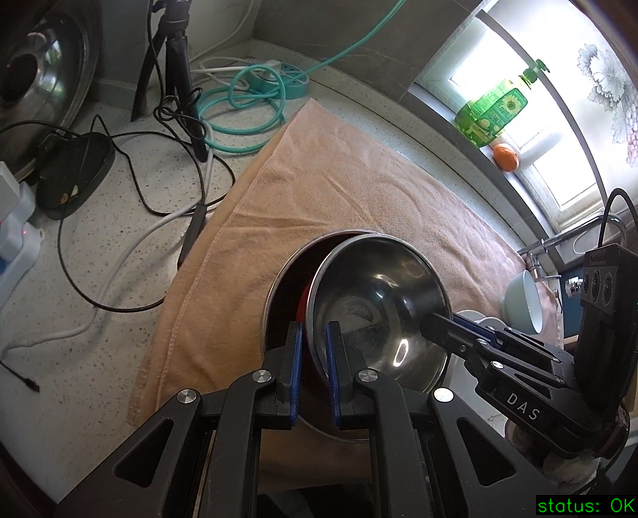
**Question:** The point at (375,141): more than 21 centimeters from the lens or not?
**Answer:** Yes.

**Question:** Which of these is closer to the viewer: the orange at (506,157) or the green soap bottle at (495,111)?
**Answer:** The green soap bottle.

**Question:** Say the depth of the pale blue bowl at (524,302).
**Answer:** 26.3 centimeters.

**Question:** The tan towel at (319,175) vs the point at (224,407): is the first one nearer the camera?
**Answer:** No.

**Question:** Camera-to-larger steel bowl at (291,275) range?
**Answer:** 13.8 centimeters.

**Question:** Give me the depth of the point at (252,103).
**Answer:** 31.7 centimeters.

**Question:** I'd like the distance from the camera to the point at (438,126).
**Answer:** 42.2 centimeters.

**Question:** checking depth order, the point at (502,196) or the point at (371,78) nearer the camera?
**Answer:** The point at (371,78).

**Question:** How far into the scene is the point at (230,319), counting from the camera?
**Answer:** 18.5 centimeters.

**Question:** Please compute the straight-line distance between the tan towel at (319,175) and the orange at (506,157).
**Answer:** 49.5 centimeters.

